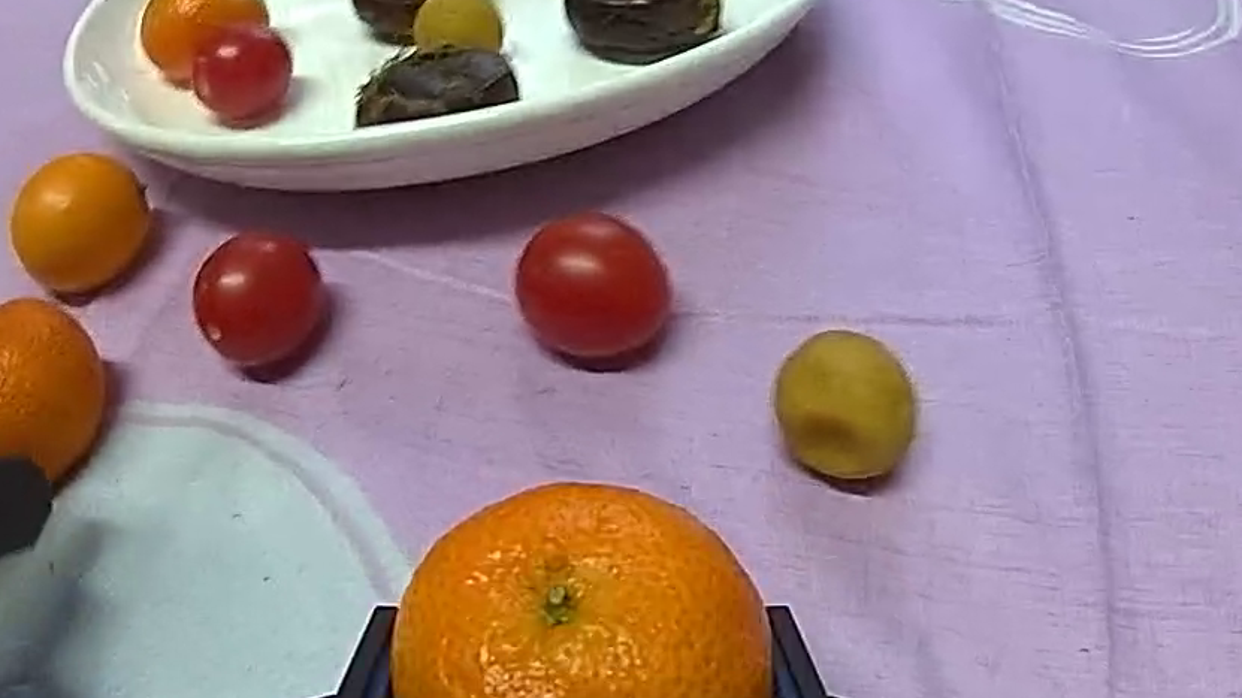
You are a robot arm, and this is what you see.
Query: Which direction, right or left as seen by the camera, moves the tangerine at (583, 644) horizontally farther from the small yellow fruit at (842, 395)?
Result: Left
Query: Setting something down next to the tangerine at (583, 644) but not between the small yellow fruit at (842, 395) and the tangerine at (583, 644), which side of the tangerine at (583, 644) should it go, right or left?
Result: Left
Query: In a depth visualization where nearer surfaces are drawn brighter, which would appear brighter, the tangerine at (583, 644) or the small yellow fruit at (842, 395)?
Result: The tangerine
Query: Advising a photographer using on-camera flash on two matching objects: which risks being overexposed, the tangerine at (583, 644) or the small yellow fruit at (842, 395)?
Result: The tangerine
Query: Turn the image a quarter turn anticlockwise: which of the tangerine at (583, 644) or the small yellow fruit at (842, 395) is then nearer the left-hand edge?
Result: The small yellow fruit
